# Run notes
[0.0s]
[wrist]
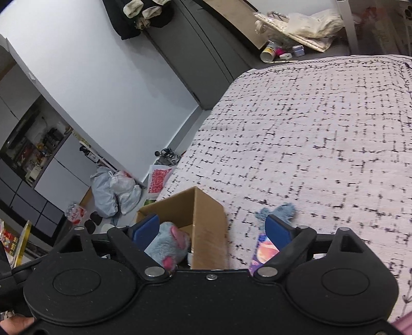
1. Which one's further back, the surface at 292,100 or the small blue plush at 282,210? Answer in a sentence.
The more distant is the surface at 292,100.
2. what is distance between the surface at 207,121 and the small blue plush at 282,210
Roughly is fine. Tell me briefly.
roughly 41 cm
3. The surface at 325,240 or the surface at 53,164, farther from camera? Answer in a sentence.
The surface at 53,164 is farther.
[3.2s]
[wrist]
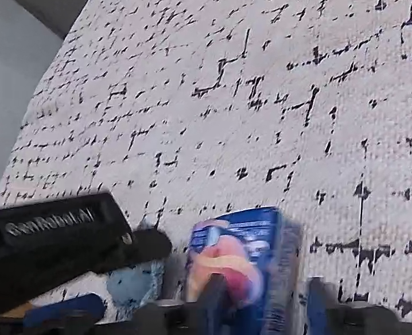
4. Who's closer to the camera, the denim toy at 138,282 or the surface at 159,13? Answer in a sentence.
It's the denim toy at 138,282.
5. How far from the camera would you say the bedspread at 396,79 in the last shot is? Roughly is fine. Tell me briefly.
Around 17 cm.
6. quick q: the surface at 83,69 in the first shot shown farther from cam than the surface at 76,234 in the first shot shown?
Yes
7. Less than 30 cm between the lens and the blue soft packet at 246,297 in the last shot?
Yes
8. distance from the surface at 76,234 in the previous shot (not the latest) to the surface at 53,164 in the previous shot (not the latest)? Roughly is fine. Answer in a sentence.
That's roughly 250 cm.
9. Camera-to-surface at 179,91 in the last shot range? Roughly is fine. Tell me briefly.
31 cm, roughly.
